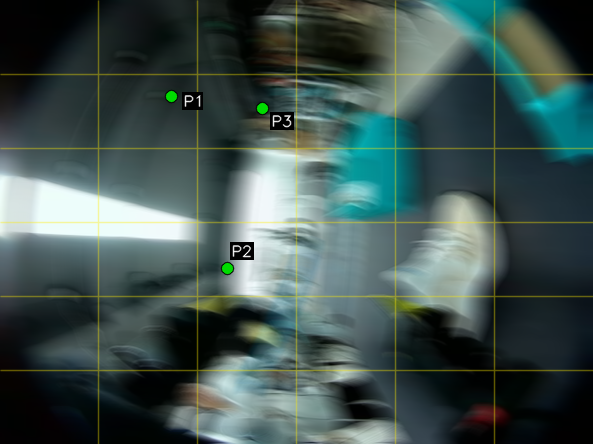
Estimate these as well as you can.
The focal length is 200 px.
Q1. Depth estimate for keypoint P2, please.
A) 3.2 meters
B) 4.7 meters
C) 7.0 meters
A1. B) 4.7 meters

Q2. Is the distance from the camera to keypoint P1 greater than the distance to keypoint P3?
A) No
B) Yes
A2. A) No

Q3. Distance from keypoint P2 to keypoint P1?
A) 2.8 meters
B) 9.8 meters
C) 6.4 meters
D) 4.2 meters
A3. D) 4.2 meters

